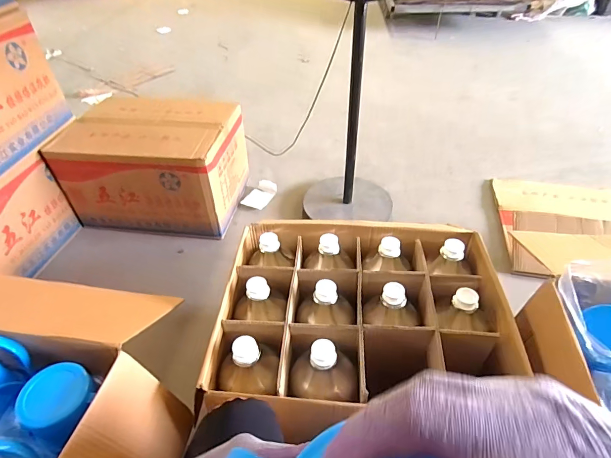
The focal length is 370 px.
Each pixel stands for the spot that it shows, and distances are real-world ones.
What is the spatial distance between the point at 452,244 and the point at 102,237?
130.5cm

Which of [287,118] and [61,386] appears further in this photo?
[287,118]

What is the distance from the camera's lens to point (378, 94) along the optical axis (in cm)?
236.3

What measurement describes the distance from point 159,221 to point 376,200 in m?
0.858

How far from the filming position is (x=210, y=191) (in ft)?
4.280

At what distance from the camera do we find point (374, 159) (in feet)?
5.793

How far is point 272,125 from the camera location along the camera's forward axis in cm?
218.8

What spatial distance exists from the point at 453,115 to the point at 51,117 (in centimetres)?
206.8

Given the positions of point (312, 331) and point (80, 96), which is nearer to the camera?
point (312, 331)

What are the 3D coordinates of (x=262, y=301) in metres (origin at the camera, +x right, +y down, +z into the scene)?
(-0.094, 0.159, 0.814)

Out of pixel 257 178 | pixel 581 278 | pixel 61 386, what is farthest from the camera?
pixel 257 178

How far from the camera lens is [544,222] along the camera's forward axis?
129.3cm

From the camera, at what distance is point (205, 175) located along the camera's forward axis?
4.114 ft

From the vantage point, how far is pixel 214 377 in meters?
0.736

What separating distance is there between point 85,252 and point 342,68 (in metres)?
1.330

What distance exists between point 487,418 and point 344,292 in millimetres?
715

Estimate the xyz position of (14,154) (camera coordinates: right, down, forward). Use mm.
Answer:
(-908, -234, 1165)

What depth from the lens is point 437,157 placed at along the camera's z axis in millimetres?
1831

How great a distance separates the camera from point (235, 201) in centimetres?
154.6

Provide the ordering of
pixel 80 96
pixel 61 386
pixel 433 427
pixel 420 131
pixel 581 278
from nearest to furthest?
pixel 433 427 < pixel 61 386 < pixel 581 278 < pixel 420 131 < pixel 80 96

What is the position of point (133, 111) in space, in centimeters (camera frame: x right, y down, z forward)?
(-68.9, -47.4, 149.6)

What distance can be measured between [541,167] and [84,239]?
2.038 meters

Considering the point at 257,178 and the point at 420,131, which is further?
the point at 420,131
